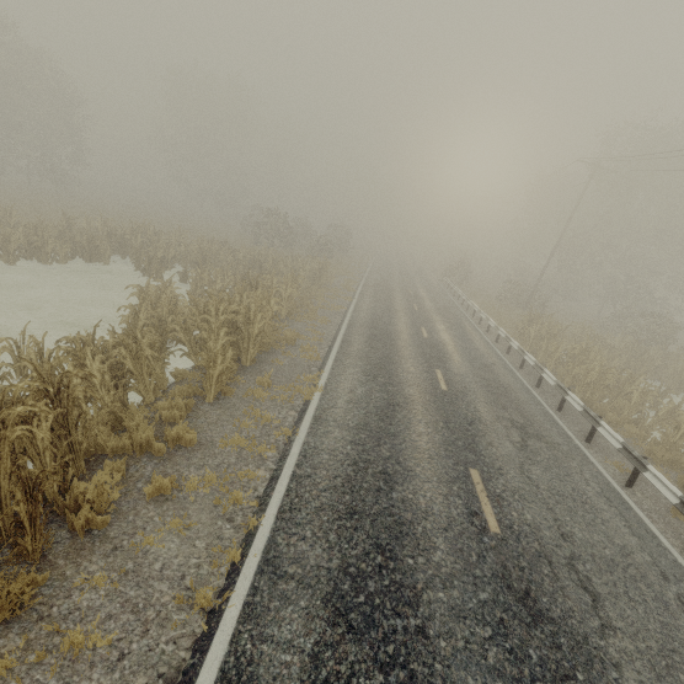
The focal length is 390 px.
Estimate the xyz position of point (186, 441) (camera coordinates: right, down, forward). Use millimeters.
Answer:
(-2867, 1837, 7239)

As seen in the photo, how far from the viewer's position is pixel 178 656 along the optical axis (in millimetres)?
3993

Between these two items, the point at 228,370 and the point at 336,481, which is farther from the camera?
the point at 228,370

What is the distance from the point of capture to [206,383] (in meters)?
9.32

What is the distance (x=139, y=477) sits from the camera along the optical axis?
6.30 metres

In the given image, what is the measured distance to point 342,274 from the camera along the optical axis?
104 ft

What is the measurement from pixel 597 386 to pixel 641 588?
32.2 ft

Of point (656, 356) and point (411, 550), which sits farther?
point (656, 356)

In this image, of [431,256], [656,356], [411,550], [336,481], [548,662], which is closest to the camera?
[548,662]

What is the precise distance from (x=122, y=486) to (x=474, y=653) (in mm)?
5083

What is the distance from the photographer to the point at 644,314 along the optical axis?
26.7 m

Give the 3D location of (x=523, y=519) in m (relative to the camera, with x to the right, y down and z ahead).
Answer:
(3.22, 3.16, 6.85)

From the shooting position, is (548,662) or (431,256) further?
(431,256)

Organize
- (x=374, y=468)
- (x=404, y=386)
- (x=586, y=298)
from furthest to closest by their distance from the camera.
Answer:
(x=586, y=298) → (x=404, y=386) → (x=374, y=468)

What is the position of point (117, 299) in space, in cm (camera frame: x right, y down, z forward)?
(-947, -176, 1679)

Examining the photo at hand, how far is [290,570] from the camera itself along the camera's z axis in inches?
198

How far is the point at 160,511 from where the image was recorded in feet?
18.9

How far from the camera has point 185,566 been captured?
499 cm
